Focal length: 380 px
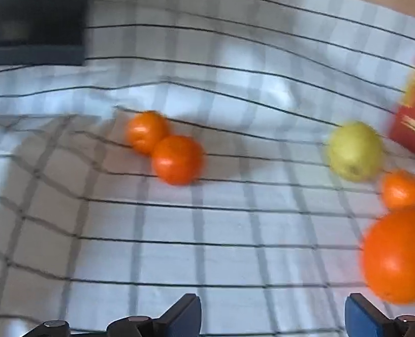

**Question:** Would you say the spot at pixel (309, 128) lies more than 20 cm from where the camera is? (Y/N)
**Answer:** Y

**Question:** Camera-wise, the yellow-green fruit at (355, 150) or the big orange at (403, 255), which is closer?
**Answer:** The big orange

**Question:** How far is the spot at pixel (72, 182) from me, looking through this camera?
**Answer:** 30.3 cm

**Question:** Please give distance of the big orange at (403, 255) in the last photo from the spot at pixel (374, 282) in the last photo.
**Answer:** 3.0 cm

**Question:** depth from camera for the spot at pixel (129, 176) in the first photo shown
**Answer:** 33.5 cm

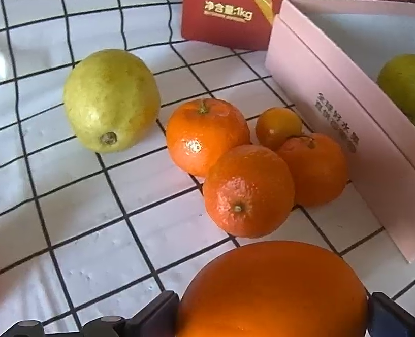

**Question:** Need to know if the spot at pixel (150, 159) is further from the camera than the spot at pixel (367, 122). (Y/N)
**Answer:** Y

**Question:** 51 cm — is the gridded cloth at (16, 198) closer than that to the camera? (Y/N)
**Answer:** Y

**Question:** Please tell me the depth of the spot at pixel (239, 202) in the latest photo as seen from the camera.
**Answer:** 17.9 cm

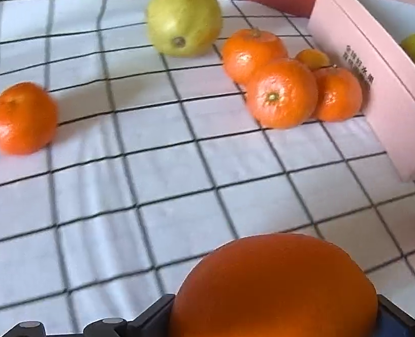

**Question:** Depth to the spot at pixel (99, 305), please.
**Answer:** 17.0 cm

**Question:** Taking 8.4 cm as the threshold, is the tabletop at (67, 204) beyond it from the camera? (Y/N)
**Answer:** Y

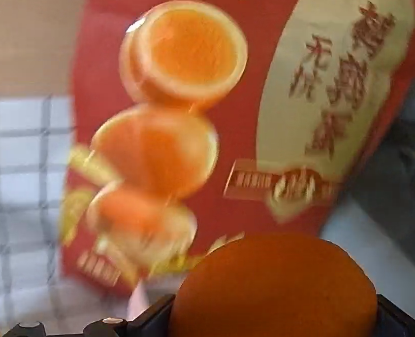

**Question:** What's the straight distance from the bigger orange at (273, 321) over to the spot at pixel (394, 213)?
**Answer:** 33.1 cm

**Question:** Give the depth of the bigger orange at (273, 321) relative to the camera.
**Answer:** 10.3 cm

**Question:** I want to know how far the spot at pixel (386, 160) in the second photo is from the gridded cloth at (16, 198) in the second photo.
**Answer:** 22.0 cm

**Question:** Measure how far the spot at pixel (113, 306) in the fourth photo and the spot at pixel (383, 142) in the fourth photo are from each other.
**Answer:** 33.8 cm

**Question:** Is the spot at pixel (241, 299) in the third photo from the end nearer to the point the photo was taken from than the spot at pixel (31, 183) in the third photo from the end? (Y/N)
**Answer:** Y

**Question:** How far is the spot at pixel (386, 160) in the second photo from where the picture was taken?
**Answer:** 19.5 cm

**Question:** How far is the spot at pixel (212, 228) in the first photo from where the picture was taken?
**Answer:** 29.9 cm

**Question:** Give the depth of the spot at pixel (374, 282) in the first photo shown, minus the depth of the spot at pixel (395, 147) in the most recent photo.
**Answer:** -14.7 cm

